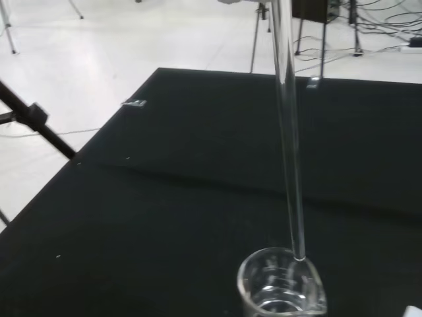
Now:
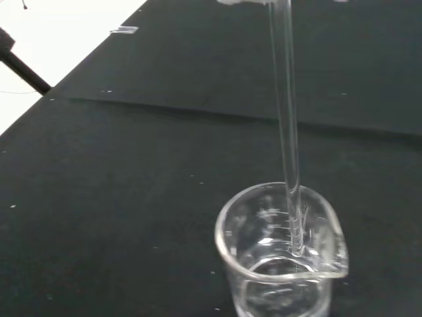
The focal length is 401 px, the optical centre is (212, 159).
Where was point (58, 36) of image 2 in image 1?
[46, 82]
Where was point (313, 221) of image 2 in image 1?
[301, 275]
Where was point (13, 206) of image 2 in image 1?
[58, 256]
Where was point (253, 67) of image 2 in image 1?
[246, 141]
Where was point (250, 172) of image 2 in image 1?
[248, 231]
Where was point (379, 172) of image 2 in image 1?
[346, 233]
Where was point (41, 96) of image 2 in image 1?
[68, 160]
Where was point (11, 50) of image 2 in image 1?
[45, 123]
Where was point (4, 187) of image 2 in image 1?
[46, 242]
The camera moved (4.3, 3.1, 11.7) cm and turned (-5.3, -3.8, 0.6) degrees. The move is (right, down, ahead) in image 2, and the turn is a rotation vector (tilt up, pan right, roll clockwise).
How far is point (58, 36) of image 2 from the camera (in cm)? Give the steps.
Same point in image 1: (46, 82)
Lens distortion: small
With the camera's turn undone = (46, 82) rotated by (5.3, 3.8, -0.6) degrees = (72, 47)
Shift in x = 72 − 58 = 14 px
Pixels from centre = 72 − 212 = -140 px
Depth = (focal length × move right − pixels from centre × move ahead) / shift = (401 × 4.3 − (-140) × 11.7) / 14 = (1724.3 − (-1638)) / 14 = 3362.3 / 14 = 240.2 cm
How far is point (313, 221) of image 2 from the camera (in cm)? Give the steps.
Same point in image 1: (301, 275)
Lens distortion: small
With the camera's turn undone = (301, 275) rotated by (5.3, 3.8, -0.6) degrees = (328, 236)
Shift in x = 328 − 313 = 15 px
Pixels from centre = 328 − 212 = 116 px
Depth = (focal length × move right − pixels from centre × move ahead) / shift = (401 × 4.3 − 116 × 11.7) / 15 = (1724.3 − 1357.2) / 15 = 367.1 / 15 = 24.5 cm
